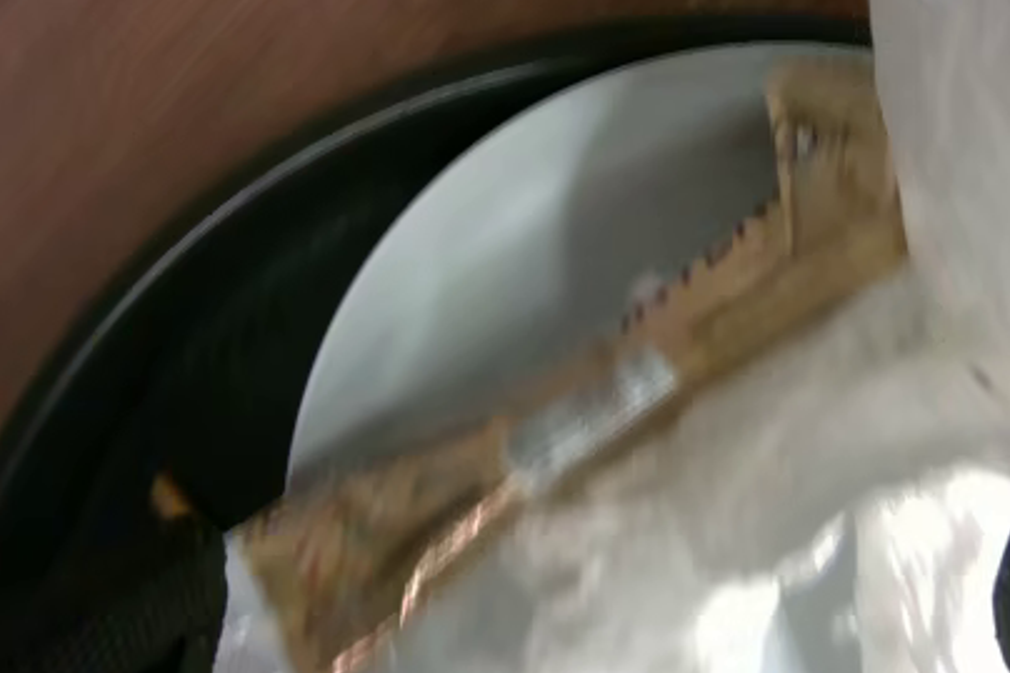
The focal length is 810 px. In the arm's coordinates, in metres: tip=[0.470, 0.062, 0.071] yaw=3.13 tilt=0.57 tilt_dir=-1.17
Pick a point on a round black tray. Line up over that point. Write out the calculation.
Round black tray: pixel (166, 391)
Where the gripper would land: (697, 465)
Gap right in the picture ≈ -0.127 m
Gap up in the picture ≈ 0.013 m
Picture right, in the arm's axes = (cos(yaw), sin(yaw)) = (cos(3.13), sin(3.13)) = (-1.000, 0.012)
Picture up, in the arm's axes = (-sin(yaw), cos(yaw)) = (-0.012, -1.000)
Move = gap right × picture right + gap up × picture up = -0.127 × (-1.000, 0.012) + 0.013 × (-0.012, -1.000) = (0.127, -0.015) m
Goal = tip + move = (0.470, 0.062) + (0.127, -0.015) = (0.597, 0.047) m
Distance to move = √(0.127² + (-0.015)²) = 0.128 m
Lined up before the move (within 0.02 m)? 0.128 ≥ 0.02, so no
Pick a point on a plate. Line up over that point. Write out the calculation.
Plate: pixel (616, 178)
Where the gripper would land: (697, 465)
Gap right in the picture ≈ -0.016 m
Gap up in the picture ≈ 0.059 m
Picture right, in the arm's axes = (cos(yaw), sin(yaw)) = (cos(3.13), sin(3.13)) = (-1.000, 0.012)
Picture up, in the arm's axes = (-sin(yaw), cos(yaw)) = (-0.012, -1.000)
Move = gap right × picture right + gap up × picture up = -0.016 × (-1.000, 0.012) + 0.059 × (-0.012, -1.000) = (0.015, -0.059) m
Goal = tip + move = (0.470, 0.062) + (0.015, -0.059) = (0.485, 0.003) m
Distance to move = √(0.015² + (-0.059)²) = 0.061 m
Lined up before the move (within 0.02 m)? 0.061 ≥ 0.02, so no
